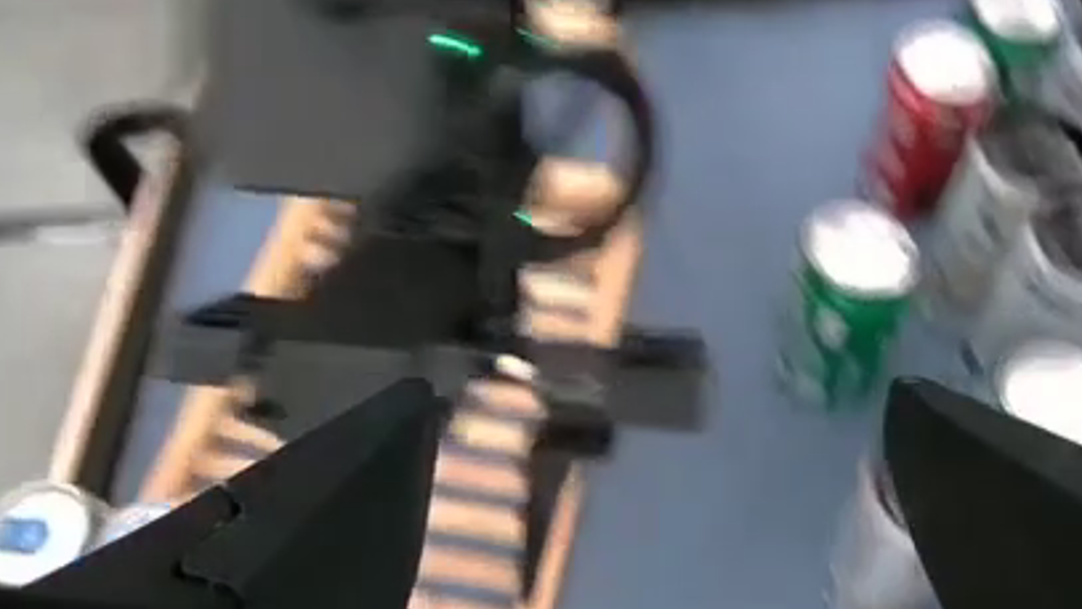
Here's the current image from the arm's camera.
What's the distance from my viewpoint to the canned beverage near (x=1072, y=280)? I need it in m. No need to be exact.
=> It's roughly 0.39 metres from the lens.
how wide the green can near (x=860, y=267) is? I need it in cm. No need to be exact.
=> I'd estimate 6 centimetres.
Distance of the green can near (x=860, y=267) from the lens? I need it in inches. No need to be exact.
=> The depth is 17 inches.
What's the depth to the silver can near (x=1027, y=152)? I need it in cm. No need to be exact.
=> 44 centimetres from the camera.
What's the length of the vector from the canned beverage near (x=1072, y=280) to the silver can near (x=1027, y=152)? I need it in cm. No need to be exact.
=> Around 8 centimetres, point to point.
